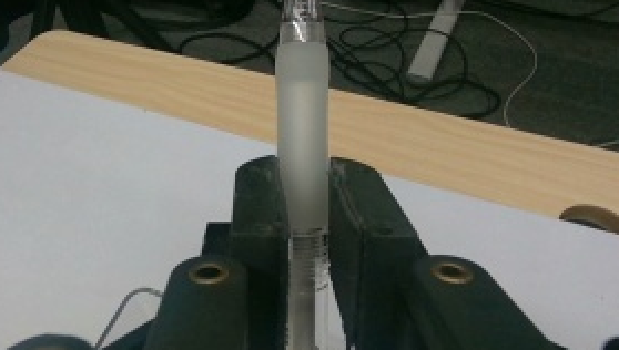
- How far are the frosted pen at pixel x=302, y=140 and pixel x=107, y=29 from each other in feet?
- Estimated: 5.5 feet.
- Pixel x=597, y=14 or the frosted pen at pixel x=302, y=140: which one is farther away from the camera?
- Pixel x=597, y=14 is further away.
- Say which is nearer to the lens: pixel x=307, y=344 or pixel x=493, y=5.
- Pixel x=307, y=344 is in front.
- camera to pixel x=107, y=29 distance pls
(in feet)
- I'd say 5.1 feet.
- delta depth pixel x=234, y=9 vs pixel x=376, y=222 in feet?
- About 5.1 feet further away.
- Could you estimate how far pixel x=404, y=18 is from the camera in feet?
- Looks like 5.4 feet.
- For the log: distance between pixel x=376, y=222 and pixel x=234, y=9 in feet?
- About 5.5 feet apart.
